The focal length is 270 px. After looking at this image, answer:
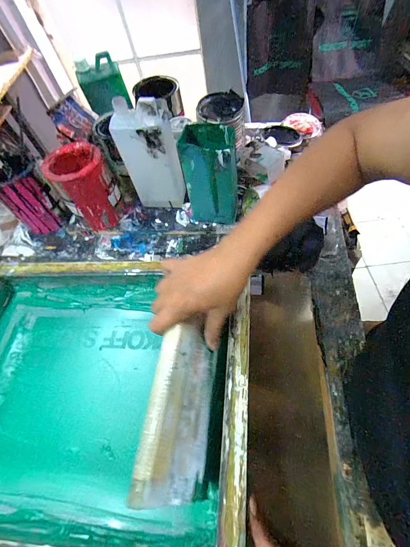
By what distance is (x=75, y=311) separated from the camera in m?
0.524

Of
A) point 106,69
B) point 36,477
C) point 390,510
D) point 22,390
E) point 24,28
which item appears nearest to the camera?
point 390,510

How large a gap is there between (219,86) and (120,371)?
2.031 metres

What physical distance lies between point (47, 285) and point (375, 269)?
1452mm

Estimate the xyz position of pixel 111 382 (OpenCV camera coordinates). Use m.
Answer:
(-0.143, 0.167, 0.449)

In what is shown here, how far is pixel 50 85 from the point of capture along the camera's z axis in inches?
66.11

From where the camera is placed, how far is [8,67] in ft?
4.848

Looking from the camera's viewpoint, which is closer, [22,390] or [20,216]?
[22,390]

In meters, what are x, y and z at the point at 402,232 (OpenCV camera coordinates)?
(1.180, -0.249, 1.515)

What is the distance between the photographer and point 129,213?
0.645 m

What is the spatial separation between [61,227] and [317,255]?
57.5cm

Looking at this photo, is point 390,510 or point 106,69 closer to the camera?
point 390,510

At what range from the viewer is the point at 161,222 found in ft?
2.000

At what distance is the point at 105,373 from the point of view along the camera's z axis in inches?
18.04

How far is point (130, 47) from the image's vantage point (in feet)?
5.992

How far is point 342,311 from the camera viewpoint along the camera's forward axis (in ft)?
1.526

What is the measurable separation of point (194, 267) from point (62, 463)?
0.333 m

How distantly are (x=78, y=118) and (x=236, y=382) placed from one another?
61.4cm

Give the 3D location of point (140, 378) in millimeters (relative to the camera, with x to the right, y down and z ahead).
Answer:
(-96, 159, 438)

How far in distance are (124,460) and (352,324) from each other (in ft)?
1.309

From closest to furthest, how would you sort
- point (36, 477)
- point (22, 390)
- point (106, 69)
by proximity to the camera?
point (36, 477) < point (22, 390) < point (106, 69)

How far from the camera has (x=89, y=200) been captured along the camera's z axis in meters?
0.543

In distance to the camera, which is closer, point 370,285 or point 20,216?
point 20,216
